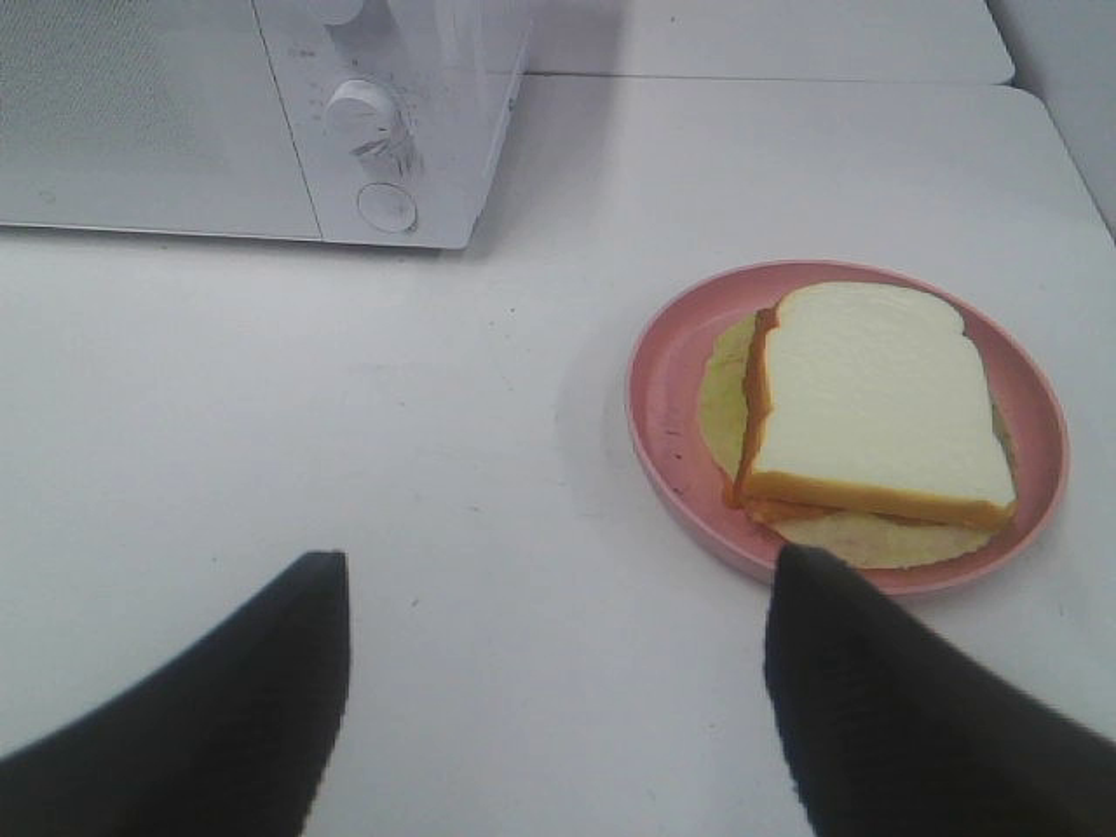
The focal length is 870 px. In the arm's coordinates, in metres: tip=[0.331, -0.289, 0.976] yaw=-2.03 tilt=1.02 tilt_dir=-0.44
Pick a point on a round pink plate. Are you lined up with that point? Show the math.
Round pink plate: pixel (660, 393)
Going straight down, the gripper lands: below the image
Gap right in the image ≈ 0.056 m
Gap up in the image ≈ 0.230 m
Image right, in the arm's axes = (cos(yaw), sin(yaw)) = (cos(-2.03), sin(-2.03)) = (-0.443, -0.896)
Image up, in the arm's axes = (-sin(yaw), cos(yaw)) = (0.896, -0.443)
Move = gap right × image right + gap up × image up = 0.056 × (-0.443, -0.896) + 0.230 × (0.896, -0.443) = (0.181, -0.152) m
Target = tip + move = (0.331, -0.289) + (0.181, -0.152) = (0.512, -0.441) m
Length of the move = √(0.181² + (-0.152)²) = 0.236 m
Lined up (within 0.02 m)? 0.236 ≥ 0.02, so no
